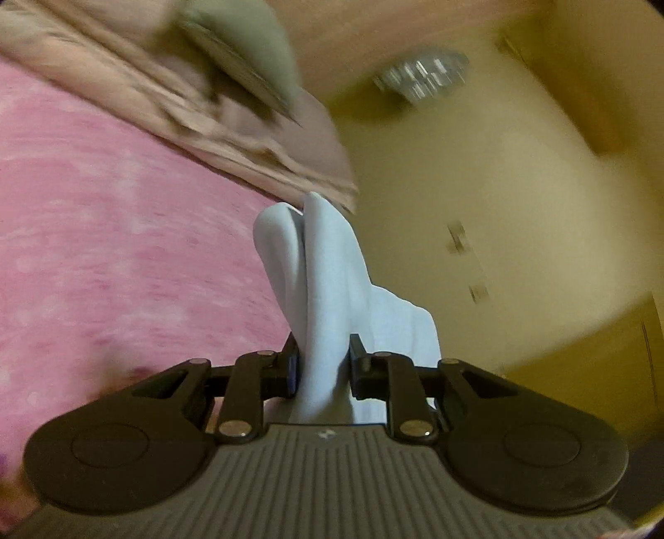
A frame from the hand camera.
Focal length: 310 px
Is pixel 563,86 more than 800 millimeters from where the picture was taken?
yep
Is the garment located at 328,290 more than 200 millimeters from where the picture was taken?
nope
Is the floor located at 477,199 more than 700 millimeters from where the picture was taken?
yep
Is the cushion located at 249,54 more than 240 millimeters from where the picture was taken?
yep
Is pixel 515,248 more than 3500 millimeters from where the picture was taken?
nope
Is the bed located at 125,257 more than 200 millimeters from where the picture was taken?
yep
